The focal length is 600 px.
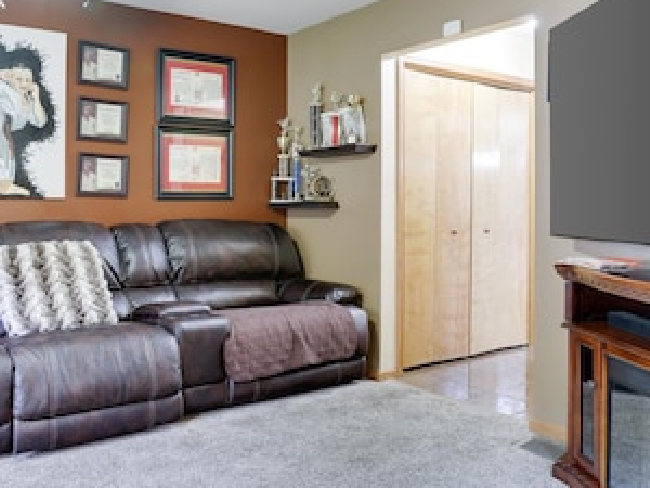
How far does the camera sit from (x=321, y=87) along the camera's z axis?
14.6 feet

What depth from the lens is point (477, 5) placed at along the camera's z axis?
338cm

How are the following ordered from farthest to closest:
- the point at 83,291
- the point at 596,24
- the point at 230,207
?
the point at 230,207, the point at 83,291, the point at 596,24

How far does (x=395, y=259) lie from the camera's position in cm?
412

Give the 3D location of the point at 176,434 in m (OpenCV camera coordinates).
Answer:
(-0.73, 0.92, 2.92)

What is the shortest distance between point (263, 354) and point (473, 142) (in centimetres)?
234

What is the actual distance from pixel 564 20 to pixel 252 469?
8.02ft

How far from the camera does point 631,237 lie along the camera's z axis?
2.32m

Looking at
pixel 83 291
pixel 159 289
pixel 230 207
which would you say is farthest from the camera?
pixel 230 207

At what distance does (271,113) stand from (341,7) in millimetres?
983

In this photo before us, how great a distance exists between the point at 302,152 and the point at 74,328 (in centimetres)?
219

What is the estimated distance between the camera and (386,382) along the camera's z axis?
3.97 meters

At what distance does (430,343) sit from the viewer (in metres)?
4.43

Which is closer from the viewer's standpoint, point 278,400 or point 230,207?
point 278,400

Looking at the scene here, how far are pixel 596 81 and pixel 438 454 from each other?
5.64ft

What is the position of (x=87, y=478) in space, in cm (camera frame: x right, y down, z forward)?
(-97, 95, 242)

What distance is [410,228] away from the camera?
420 cm

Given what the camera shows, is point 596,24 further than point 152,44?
No

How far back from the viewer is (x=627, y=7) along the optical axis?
7.57 feet

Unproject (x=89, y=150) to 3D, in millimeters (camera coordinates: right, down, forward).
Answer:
(-1559, -616, 3781)

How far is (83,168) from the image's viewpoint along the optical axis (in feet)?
12.3

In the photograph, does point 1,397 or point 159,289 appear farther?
point 159,289

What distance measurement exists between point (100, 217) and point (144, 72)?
1039 mm
